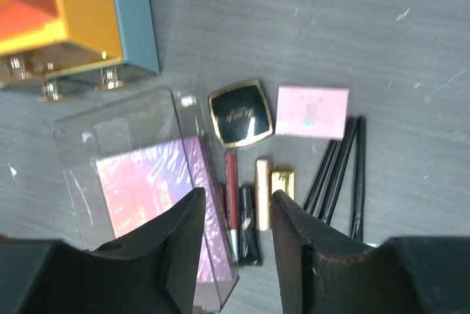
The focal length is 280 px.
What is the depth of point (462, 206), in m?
0.294
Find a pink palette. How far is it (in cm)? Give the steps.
Location: (311, 110)
Endpoints: (277, 108), (346, 114)
Size in the image = √((346 − 277)² + (114 − 108)²) = 69 px
Physical size ≈ 7.3 cm
Depth = focal length × physical size / size in the image = 280 × 7.3 / 69 = 29.6 cm
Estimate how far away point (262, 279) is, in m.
0.347
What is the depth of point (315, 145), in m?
0.317
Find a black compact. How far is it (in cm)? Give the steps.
Location: (238, 104)
Endpoints: (232, 84), (249, 145)
Size in the image = √((249 − 232)² + (145 − 84)²) = 63 px
Physical size ≈ 6.9 cm
Depth = focal length × physical size / size in the image = 280 × 6.9 / 63 = 30.7 cm
